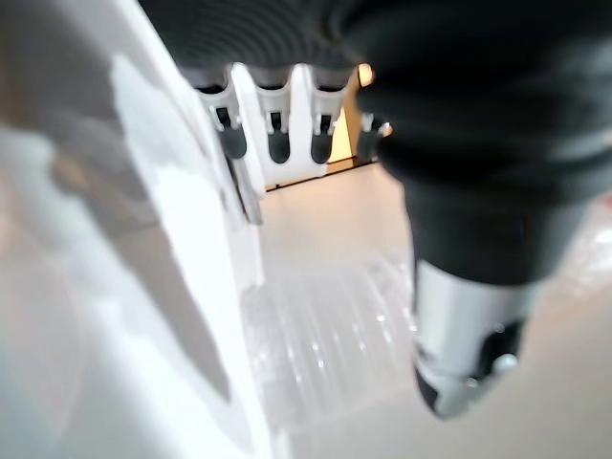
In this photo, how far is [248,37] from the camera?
0.238 ft

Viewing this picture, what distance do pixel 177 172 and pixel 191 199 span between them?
0.045ft

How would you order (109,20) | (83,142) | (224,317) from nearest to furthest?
(83,142)
(109,20)
(224,317)

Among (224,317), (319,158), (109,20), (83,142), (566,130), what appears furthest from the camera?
(319,158)

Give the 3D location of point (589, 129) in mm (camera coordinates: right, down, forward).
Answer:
(43, -18, 47)

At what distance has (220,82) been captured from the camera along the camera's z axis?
0.116m

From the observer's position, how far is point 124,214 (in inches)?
3.47

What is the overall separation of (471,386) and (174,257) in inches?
3.92

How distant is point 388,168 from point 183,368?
0.089 meters

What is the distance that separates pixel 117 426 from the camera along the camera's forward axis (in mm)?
70

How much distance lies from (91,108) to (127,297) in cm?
5.4

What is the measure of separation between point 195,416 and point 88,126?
0.093 meters

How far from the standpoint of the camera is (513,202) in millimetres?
52

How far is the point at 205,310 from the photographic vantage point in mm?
123

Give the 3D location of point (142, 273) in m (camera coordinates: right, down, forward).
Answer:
(-0.051, 0.008, 0.090)

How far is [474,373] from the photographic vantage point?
0.223 feet

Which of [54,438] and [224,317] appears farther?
[224,317]

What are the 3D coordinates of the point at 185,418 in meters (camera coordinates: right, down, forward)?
(-0.040, 0.054, 0.094)

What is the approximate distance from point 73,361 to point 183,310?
0.043 m

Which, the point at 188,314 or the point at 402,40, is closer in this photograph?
the point at 402,40

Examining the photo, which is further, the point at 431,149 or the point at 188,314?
the point at 188,314

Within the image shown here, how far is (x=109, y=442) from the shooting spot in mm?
68

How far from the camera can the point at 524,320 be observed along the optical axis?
65 mm
